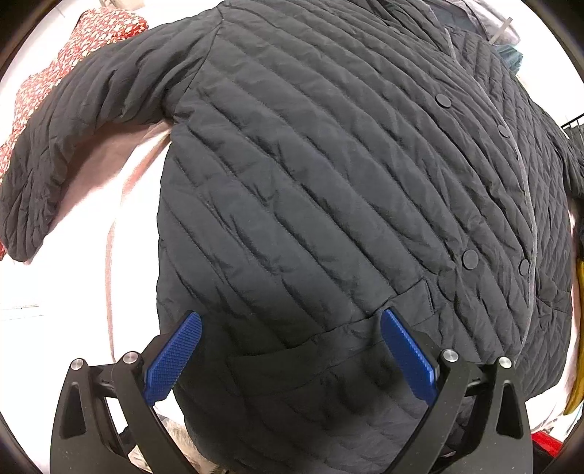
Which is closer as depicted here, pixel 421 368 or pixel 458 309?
pixel 421 368

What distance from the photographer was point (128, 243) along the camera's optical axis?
0.205 meters

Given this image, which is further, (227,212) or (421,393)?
(227,212)

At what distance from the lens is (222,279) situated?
187 millimetres

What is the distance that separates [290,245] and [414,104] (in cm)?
20.9

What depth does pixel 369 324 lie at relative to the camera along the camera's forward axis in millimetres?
177

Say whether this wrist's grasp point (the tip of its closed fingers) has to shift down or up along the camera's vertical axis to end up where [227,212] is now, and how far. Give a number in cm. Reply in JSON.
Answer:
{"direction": "up", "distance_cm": 6.3}

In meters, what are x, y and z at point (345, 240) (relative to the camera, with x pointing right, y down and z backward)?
(0.046, -0.003, -0.184)

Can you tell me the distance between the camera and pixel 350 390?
0.176 meters

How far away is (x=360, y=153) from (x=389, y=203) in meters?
0.053

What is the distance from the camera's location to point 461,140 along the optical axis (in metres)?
0.178

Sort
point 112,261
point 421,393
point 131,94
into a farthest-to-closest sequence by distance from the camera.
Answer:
point 112,261, point 131,94, point 421,393

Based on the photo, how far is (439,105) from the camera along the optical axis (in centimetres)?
18.6

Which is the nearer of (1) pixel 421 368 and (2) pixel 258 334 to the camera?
(1) pixel 421 368

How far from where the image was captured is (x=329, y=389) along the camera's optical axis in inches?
7.00

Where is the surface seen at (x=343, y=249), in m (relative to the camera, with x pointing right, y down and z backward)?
(0.043, 0.005, -0.183)

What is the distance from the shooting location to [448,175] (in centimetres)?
18.0

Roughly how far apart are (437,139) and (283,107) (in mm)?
165

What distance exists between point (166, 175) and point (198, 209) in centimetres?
6.2

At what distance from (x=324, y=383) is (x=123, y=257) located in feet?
0.830

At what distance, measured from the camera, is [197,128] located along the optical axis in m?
0.196

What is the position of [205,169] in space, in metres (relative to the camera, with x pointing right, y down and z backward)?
(-0.083, -0.072, -0.196)

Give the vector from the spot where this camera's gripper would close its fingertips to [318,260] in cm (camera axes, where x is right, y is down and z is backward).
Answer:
(2.3, -2.1, -5.3)

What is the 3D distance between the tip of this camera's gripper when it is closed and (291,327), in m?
0.065

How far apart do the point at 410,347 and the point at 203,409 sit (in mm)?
228

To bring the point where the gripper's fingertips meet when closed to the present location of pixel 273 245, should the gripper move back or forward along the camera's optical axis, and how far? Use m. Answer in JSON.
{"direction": "forward", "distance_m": 0.056}

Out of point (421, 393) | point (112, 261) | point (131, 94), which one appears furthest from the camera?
point (112, 261)
